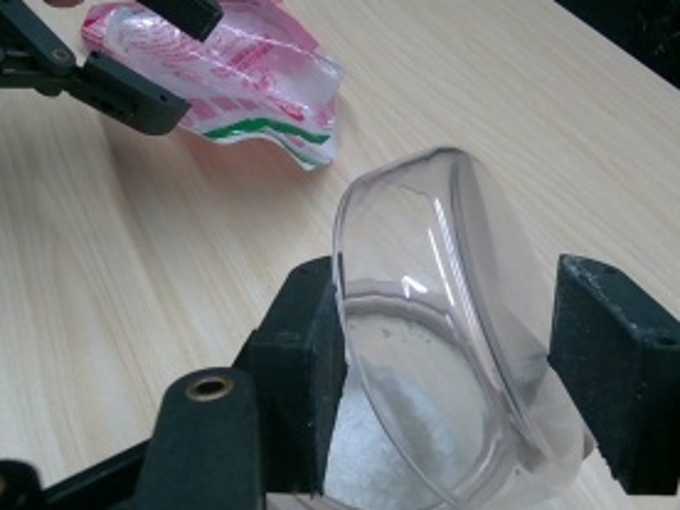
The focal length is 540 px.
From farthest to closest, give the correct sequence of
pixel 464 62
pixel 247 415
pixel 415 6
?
pixel 415 6 > pixel 464 62 > pixel 247 415

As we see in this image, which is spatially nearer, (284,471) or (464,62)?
(284,471)

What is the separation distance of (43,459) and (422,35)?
42.1 centimetres

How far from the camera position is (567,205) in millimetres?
347

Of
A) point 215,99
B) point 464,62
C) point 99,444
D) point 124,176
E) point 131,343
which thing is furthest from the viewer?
point 464,62

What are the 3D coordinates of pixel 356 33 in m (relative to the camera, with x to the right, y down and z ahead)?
(0.015, -0.189, 0.460)

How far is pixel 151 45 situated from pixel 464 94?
238 millimetres

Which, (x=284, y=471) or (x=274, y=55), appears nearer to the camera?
(x=284, y=471)

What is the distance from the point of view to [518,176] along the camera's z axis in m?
0.362

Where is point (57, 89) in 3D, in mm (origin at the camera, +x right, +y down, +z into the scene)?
(-106, -63, 218)

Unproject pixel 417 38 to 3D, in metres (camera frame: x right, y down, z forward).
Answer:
(0.070, -0.192, 0.471)

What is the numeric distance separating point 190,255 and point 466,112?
0.237 m

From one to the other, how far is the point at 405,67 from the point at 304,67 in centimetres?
14.4

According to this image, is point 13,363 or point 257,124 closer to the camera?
point 13,363

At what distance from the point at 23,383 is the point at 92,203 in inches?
4.14

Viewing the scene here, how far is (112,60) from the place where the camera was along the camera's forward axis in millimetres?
216

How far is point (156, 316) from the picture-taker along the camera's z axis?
0.853ft

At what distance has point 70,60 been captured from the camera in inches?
8.20

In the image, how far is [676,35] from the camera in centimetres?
165.6

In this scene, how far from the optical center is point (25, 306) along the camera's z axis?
25.7 centimetres

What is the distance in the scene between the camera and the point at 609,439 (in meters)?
0.075

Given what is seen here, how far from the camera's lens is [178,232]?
29.5 centimetres

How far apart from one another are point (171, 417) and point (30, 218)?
0.267 m
